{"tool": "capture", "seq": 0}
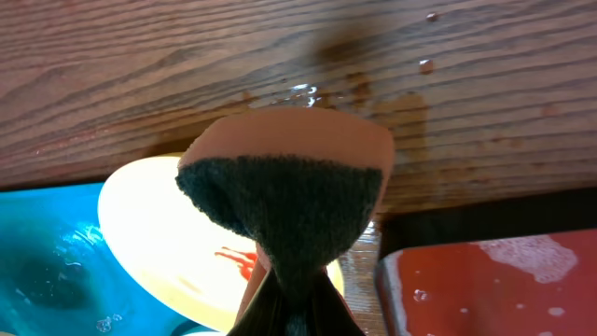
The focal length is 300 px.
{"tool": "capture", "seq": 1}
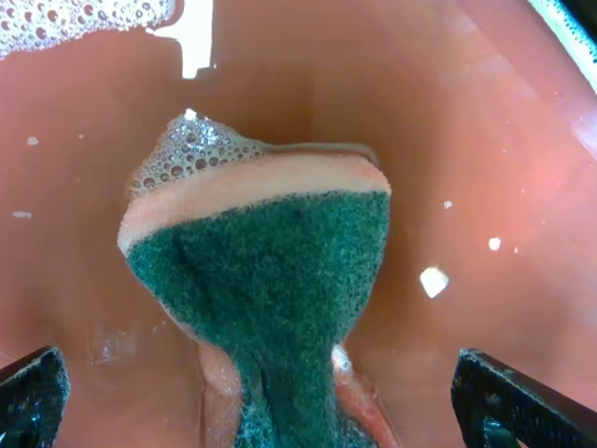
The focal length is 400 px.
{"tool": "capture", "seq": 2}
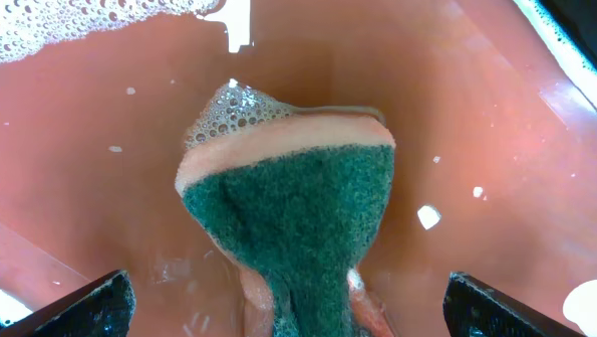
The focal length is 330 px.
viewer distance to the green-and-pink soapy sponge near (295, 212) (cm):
7.5
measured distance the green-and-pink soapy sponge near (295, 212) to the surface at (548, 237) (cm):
8.9
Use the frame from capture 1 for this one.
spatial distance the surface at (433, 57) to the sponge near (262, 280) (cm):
6.1
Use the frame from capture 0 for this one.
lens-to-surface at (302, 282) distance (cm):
7.5
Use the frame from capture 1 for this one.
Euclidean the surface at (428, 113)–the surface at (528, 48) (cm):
2.5
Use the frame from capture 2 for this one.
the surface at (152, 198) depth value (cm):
9.5
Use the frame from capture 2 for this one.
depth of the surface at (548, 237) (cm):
10.7
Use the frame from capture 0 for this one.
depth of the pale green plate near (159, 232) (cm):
24.5
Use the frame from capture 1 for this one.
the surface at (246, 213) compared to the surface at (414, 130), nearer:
surface at (246, 213)
